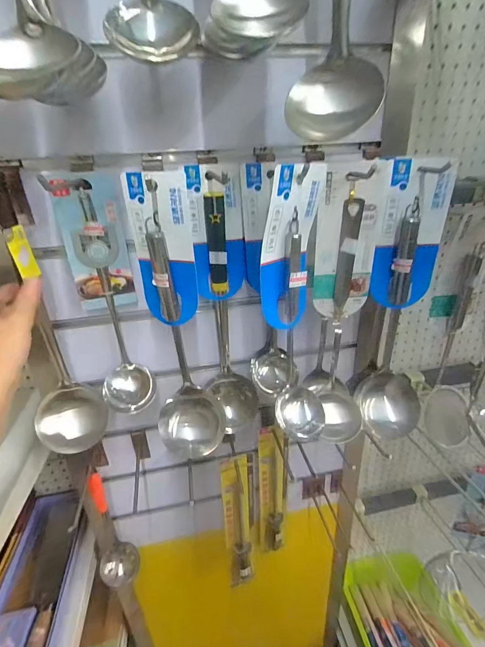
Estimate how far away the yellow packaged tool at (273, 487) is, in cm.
64.4
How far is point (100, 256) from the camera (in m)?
0.401
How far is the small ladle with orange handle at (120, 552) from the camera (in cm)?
58.4
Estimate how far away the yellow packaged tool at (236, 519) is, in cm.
59.2
